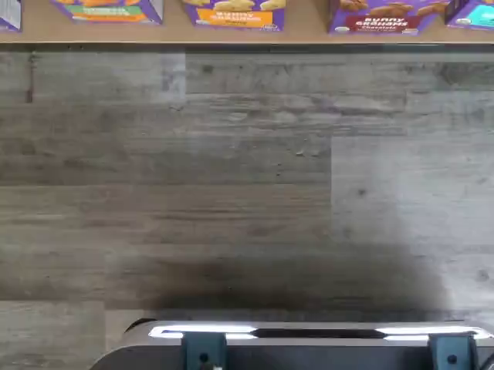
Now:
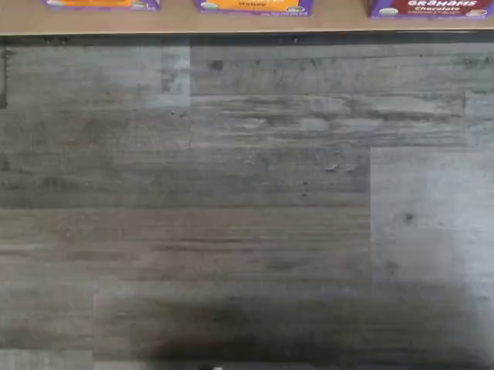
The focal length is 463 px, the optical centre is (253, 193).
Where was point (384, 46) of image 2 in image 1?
[342, 55]
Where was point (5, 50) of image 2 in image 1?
[31, 55]
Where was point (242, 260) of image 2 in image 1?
[228, 227]
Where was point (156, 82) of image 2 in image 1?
[157, 82]
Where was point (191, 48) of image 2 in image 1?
[186, 55]
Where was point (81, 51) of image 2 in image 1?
[96, 55]
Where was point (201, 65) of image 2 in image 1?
[194, 69]
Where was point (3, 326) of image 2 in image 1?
[29, 283]
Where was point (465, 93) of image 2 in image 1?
[406, 93]
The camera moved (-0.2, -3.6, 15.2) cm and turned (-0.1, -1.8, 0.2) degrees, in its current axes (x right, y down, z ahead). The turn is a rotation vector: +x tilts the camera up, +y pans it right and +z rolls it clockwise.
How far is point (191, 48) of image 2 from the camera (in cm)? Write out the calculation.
Match in image 1: (186, 55)
Lens distortion: small
Without the rotation = (186, 55) rotated by (0.1, 1.8, -0.2) degrees = (200, 55)
Parallax in x = 200 - 191 = 9 px, too small to triangulate
Depth ≈ 65.3 cm
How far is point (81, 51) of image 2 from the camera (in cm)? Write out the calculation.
Match in image 1: (96, 55)
Lens distortion: small
Without the rotation = (96, 55) rotated by (0.1, 1.8, -0.2) degrees = (112, 56)
Parallax in x = 112 - 81 = 31 px
Pixels from centre = 112 - 253 = -141 px
Depth = (focal length * move right - pixels from centre * move ahead) / parallax = (463 * (-0.2) - (-141) * 15.2) / 31 = (-92.6 - (-2143.2)) / 31 = 2050.6 / 31 = 66.1 cm
